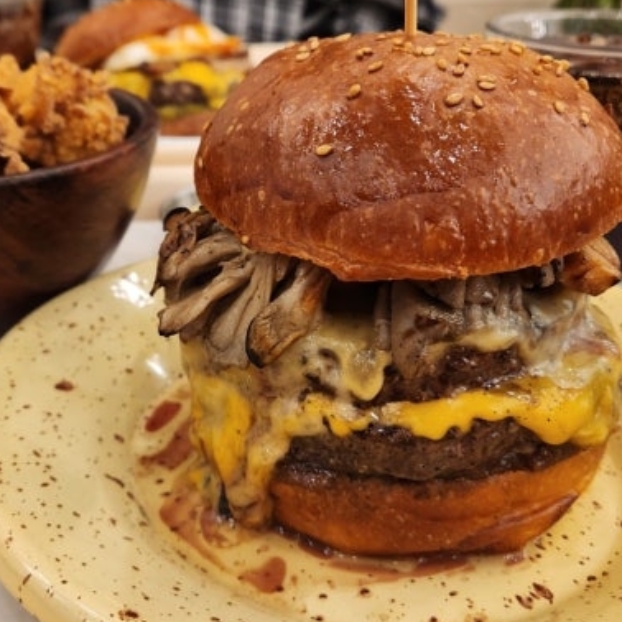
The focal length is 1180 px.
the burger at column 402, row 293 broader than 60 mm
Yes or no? Yes
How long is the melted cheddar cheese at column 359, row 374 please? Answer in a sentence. It measures roughly 105 mm.
